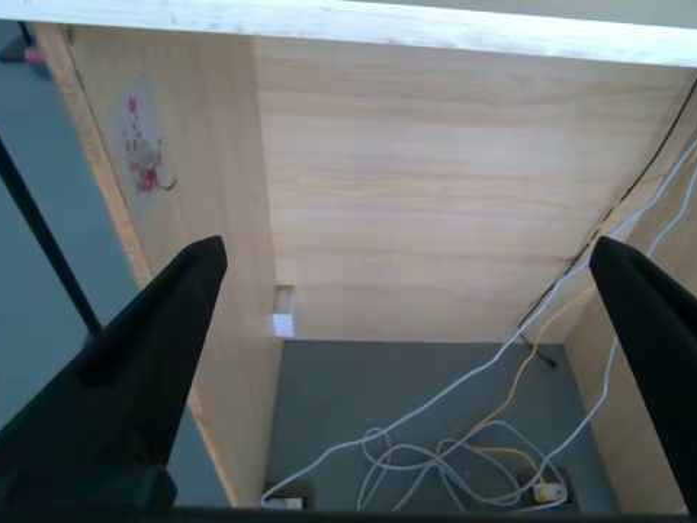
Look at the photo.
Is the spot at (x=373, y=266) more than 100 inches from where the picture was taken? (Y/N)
N
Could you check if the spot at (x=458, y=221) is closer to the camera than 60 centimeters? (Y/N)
N
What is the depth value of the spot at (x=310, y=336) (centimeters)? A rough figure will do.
Looks like 123 centimeters.
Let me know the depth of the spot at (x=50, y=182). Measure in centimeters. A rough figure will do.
Approximately 152 centimeters.
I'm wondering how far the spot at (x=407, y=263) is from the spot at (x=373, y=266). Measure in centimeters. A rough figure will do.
7 centimeters or so.
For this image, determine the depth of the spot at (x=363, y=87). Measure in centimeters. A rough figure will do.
It's about 78 centimeters away.
